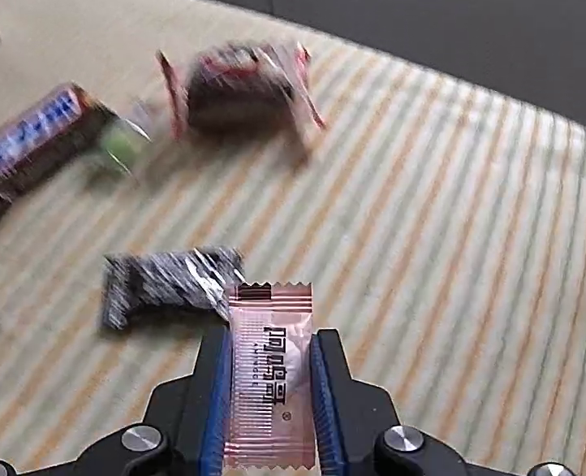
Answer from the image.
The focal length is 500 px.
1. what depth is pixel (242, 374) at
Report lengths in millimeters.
116
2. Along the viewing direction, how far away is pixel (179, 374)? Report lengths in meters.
0.164
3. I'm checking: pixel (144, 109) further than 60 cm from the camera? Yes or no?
no
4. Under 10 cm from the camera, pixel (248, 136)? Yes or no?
no
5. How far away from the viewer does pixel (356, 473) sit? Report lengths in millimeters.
76
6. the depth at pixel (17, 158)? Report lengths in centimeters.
18.9
